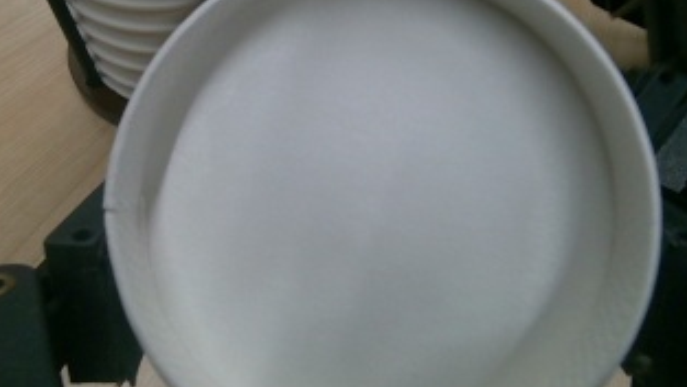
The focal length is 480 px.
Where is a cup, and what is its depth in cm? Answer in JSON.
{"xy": [389, 192], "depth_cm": 7.4}
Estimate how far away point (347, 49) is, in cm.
7.6
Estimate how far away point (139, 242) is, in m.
0.075
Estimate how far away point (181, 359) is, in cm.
7.1
